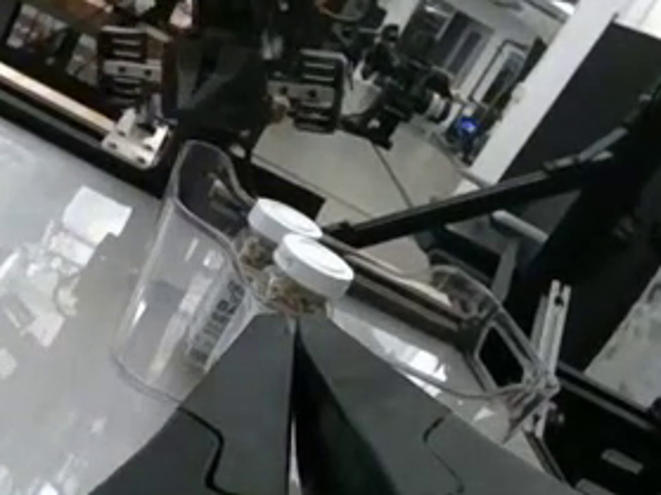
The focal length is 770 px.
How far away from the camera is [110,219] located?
1.969 ft

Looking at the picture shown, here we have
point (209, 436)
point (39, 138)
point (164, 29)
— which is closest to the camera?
point (209, 436)

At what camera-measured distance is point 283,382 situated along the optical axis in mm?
82

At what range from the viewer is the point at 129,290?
19.99 inches

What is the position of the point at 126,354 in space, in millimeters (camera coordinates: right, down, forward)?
(-118, 61, 433)

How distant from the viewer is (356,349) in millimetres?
94

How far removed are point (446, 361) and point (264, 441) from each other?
683 millimetres

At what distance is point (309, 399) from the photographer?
8.8cm

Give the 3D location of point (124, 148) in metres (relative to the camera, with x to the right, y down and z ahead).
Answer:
(-0.200, -0.096, 0.720)

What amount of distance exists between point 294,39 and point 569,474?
0.544 meters

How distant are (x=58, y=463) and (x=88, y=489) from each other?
0.018 metres

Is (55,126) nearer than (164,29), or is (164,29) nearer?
(164,29)

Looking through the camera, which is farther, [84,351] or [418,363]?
[418,363]

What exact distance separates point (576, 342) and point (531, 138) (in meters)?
1.218

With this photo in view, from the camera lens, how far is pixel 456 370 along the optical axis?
727mm

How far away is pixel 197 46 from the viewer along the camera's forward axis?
1.702ft

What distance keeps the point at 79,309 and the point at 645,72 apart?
11.837 feet

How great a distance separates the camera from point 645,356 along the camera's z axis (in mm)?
2848

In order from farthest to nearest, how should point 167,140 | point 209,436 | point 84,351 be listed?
point 167,140, point 84,351, point 209,436

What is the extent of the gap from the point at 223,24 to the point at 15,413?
30.8 centimetres

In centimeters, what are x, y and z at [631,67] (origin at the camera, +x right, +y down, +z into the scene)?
(135.1, -82.7, 368.0)

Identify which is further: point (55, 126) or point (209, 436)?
point (55, 126)

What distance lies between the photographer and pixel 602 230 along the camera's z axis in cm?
75.5
